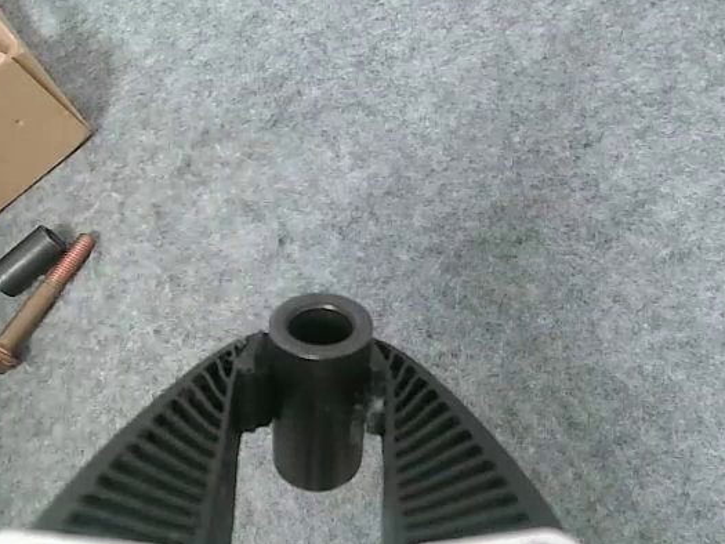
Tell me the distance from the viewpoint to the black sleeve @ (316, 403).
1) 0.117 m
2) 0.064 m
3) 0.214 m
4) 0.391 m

1) 0.117 m

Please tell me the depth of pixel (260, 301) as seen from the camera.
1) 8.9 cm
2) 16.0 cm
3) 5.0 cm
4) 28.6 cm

4) 28.6 cm

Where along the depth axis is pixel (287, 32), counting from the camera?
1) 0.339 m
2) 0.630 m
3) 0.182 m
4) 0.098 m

1) 0.339 m

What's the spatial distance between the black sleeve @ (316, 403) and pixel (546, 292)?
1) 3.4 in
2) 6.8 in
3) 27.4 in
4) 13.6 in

2) 6.8 in

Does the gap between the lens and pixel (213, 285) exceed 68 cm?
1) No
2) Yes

1) No

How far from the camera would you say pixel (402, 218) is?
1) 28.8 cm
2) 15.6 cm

1) 28.8 cm

